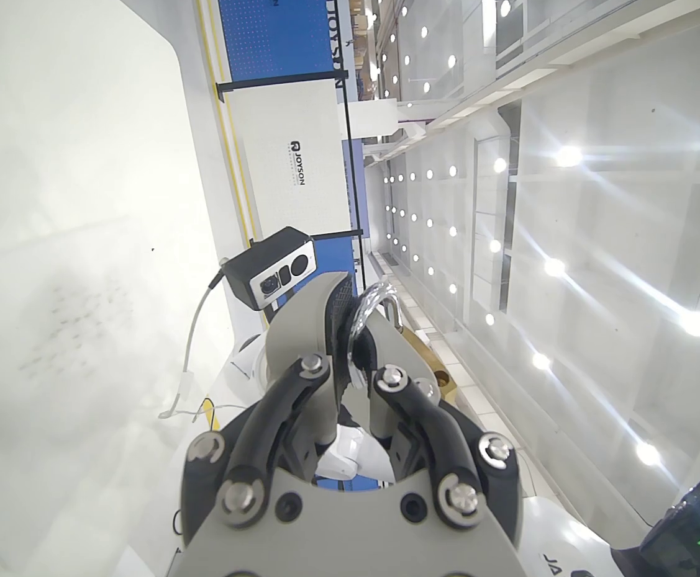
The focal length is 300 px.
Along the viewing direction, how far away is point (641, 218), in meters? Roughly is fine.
~3.78 m
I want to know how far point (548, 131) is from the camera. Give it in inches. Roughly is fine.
~196 in
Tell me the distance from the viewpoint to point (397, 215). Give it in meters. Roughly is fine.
~9.00 m
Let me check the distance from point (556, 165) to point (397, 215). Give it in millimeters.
~4593 mm
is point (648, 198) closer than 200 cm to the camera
no
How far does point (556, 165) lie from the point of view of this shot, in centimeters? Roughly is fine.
~491 cm
